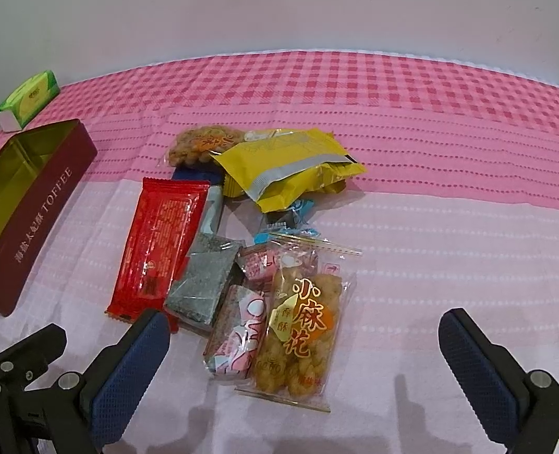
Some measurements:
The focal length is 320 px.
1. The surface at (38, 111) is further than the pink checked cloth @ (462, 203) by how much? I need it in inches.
10.0 in
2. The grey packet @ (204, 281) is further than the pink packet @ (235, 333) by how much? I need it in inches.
1.1 in
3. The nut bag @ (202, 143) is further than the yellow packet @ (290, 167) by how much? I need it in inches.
1.6 in
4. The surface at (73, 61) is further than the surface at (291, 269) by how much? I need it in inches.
13.0 in
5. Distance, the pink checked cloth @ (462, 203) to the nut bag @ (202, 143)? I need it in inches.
8.6 in
